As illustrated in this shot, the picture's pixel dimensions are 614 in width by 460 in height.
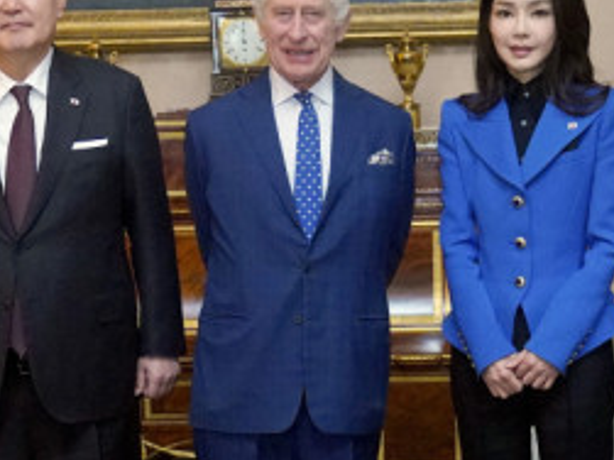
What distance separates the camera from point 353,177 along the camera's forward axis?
3.42 metres

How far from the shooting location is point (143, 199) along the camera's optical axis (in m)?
3.52

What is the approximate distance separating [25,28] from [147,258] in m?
0.53

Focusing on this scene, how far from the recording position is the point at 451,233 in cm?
348

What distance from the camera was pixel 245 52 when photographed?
18.5 ft

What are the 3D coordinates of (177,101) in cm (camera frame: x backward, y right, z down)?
(-601, -46, -46)

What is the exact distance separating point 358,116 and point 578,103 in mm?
450

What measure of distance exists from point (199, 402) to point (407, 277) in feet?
6.81

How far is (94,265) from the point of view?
11.4 feet

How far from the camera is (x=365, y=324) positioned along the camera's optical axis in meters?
3.43

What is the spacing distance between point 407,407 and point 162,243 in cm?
198

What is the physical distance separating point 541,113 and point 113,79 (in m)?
0.90

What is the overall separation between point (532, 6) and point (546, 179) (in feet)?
1.15

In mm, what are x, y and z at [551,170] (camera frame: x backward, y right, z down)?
(-3410, 498, -122)

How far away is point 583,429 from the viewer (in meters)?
3.41

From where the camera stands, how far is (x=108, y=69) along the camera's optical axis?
3.57 meters

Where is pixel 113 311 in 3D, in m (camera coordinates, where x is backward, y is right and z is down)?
(-3.48, -0.40, 0.17)

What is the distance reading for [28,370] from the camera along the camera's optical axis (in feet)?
11.4
